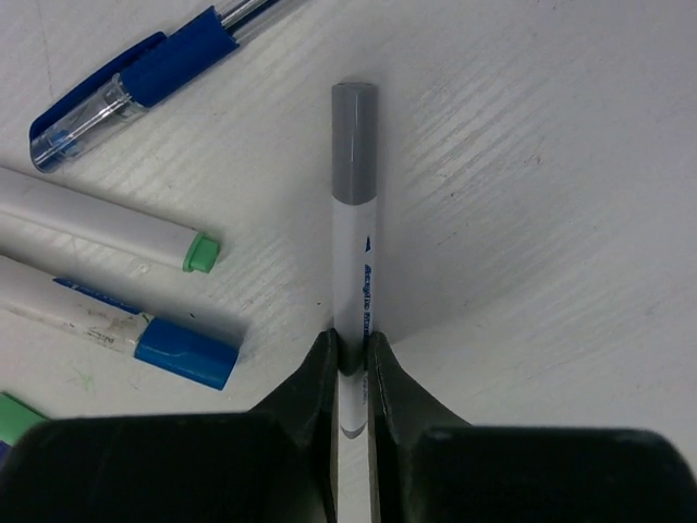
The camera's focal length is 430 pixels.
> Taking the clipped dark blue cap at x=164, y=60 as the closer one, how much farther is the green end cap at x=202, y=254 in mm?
Roughly 24 mm.
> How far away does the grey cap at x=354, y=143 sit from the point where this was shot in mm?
Roughly 113 mm.
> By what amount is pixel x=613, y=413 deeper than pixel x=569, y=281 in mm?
Roughly 25 mm.
